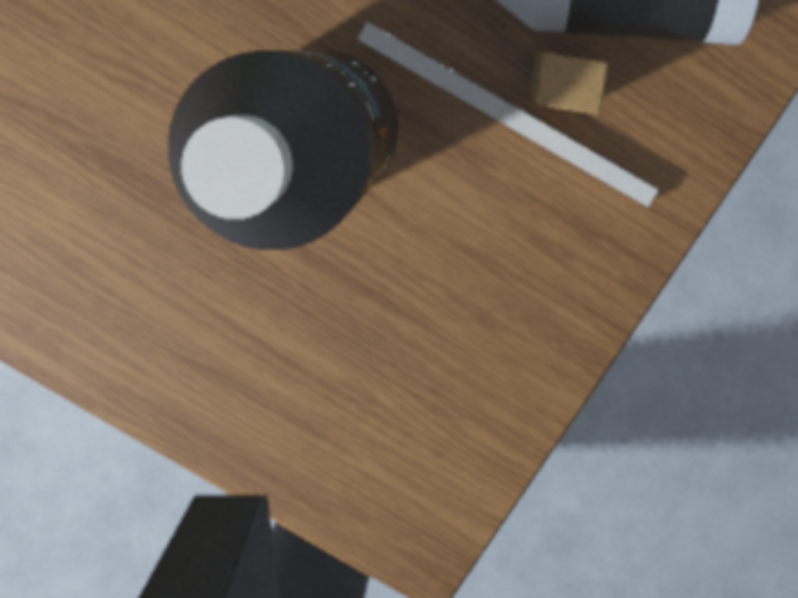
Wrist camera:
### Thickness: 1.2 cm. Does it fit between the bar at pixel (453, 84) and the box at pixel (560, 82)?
nope

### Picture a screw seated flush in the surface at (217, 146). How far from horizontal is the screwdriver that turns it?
90°

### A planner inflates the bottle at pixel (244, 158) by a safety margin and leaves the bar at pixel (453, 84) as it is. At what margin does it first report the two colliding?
0.9 cm

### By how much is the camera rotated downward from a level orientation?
75°

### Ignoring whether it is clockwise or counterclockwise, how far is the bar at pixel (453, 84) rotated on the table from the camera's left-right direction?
29°

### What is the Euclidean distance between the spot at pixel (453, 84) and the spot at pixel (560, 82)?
6.6 cm

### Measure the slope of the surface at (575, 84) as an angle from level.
0°

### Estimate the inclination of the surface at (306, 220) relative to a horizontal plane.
56°

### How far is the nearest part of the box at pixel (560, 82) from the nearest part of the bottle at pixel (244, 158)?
6.0 cm

